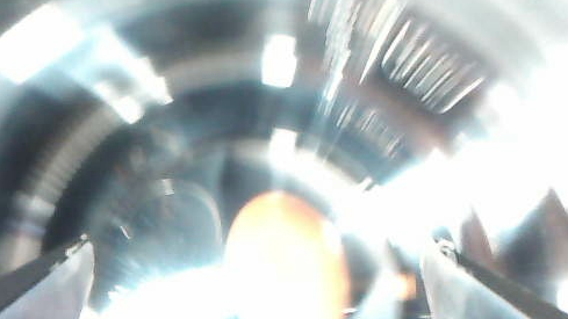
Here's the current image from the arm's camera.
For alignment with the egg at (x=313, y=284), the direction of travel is right.
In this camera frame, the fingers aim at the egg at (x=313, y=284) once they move down.
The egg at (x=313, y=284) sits 23.5 cm from the camera.
